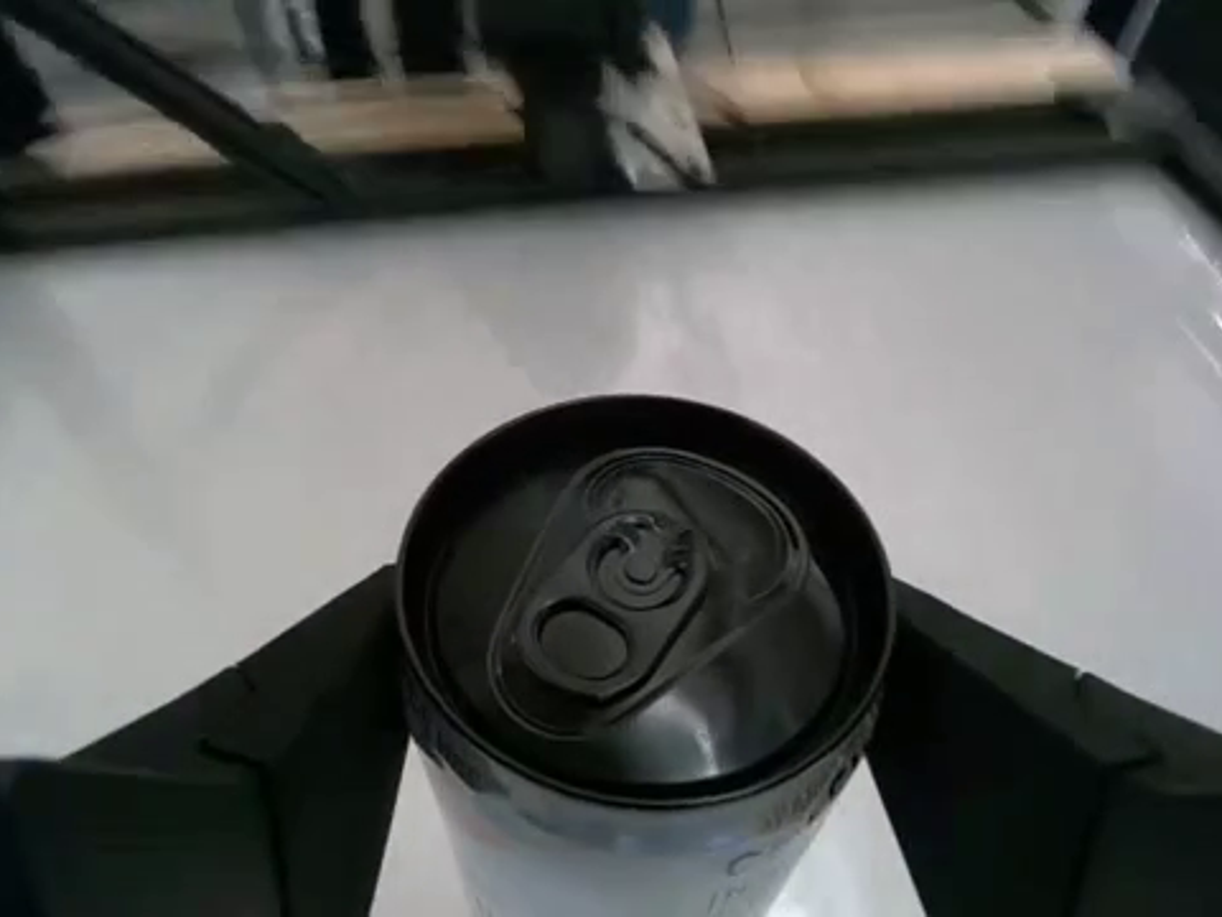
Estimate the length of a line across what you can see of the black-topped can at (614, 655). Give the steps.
True size ~ 5.0 cm
Edge pixels: (408, 655), (887, 655)
Size in pixels = 887 - 408 = 479 px
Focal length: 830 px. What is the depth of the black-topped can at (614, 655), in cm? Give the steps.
Distance = focal length * true size / size in pixels = 830 * 5.0 / 479 = 8.7 cm
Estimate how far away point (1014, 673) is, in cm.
7.5
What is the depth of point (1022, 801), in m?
0.069
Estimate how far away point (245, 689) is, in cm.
7.0
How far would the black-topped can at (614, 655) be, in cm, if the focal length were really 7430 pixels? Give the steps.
Distance = focal length * true size / size in pixels = 7430 * 5.0 / 479 = 77.6 cm
